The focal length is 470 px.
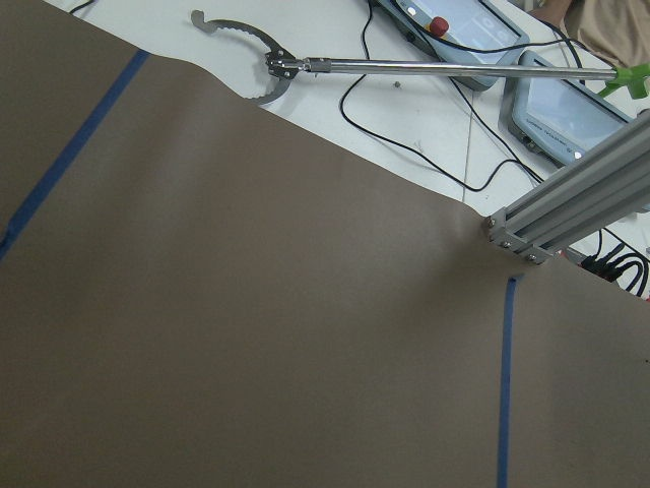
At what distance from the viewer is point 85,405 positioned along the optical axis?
0.28 meters

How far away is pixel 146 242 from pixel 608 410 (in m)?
0.44

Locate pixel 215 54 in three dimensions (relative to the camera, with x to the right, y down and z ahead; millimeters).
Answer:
(-136, -239, 587)

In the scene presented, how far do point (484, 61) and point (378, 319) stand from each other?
56.6 centimetres

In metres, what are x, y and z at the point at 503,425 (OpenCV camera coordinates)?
(0.148, 0.149, 0.393)

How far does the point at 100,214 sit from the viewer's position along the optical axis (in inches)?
13.16

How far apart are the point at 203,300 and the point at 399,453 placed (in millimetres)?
182

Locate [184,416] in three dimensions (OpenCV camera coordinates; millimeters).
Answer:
(-90, 108, 300)

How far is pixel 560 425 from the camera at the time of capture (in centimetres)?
41.7

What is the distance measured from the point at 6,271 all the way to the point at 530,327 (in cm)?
43.1

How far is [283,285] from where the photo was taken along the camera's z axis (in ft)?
1.21

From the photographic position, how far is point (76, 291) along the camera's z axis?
306mm

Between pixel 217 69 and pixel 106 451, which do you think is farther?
pixel 217 69

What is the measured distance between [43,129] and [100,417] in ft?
0.69

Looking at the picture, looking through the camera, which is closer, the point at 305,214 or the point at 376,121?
the point at 305,214

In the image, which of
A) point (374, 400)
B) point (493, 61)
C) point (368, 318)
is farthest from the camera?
point (493, 61)

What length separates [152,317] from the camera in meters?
0.32

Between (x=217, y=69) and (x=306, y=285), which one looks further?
(x=217, y=69)

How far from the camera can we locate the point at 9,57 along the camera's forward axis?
1.171ft

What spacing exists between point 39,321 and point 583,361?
1.532 feet

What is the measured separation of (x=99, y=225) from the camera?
13.01 inches

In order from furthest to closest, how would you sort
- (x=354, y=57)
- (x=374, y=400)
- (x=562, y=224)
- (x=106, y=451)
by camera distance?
(x=354, y=57), (x=562, y=224), (x=374, y=400), (x=106, y=451)

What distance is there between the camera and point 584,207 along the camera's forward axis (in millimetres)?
406
